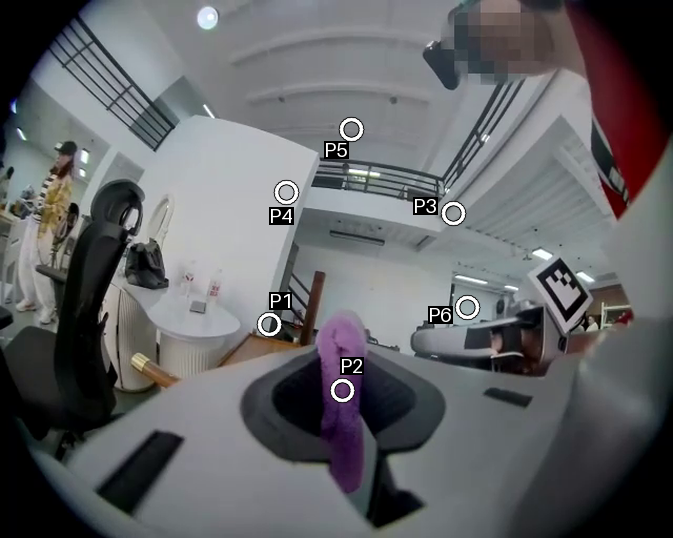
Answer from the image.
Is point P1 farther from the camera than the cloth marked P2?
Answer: Yes
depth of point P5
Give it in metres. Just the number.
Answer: 3.77
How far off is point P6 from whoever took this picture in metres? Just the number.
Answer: 4.76
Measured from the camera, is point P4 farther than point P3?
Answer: No
